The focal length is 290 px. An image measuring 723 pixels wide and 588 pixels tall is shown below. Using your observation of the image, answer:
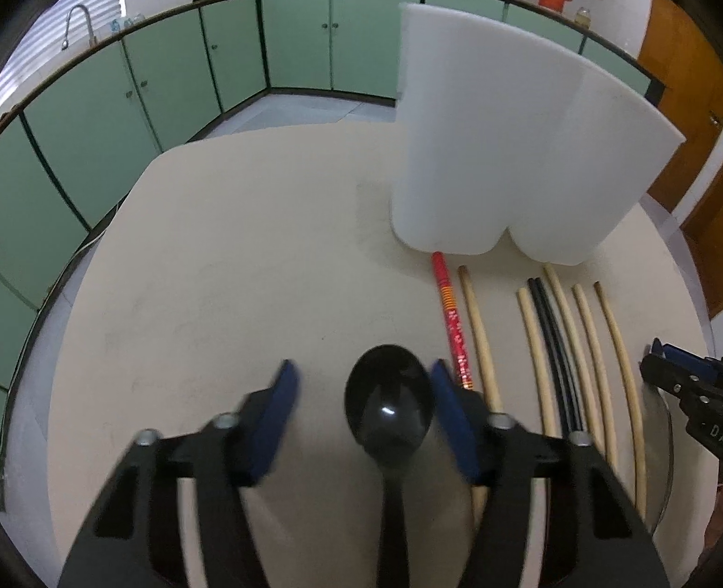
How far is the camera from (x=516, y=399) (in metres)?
0.114

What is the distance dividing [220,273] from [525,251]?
18.3 cm

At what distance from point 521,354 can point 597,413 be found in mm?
61

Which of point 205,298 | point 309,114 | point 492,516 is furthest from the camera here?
point 309,114

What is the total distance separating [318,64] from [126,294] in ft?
5.537

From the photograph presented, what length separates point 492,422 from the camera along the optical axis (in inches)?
2.88

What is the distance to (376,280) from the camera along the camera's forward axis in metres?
0.145

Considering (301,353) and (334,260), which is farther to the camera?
(334,260)

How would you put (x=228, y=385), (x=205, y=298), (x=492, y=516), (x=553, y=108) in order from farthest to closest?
(x=205, y=298) > (x=228, y=385) > (x=553, y=108) > (x=492, y=516)

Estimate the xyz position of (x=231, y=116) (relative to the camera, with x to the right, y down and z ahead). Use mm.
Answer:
(-752, -1023, 1309)

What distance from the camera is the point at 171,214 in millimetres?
173

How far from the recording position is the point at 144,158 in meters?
0.895

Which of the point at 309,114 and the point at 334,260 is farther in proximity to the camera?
the point at 309,114

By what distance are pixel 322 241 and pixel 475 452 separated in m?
0.129

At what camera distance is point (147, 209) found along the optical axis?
17.8cm

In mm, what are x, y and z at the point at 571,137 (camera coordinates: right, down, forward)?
(98, -74, 93)

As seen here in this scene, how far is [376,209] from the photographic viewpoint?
17.2 cm

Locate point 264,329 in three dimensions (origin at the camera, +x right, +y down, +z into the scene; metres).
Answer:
(-0.046, 0.017, 0.130)

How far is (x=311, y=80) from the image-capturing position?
1.336 meters

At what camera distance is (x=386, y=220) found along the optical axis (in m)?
0.167

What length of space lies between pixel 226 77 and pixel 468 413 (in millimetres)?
1758

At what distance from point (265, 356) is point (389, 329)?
5.8cm

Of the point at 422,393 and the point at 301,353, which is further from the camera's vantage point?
the point at 301,353
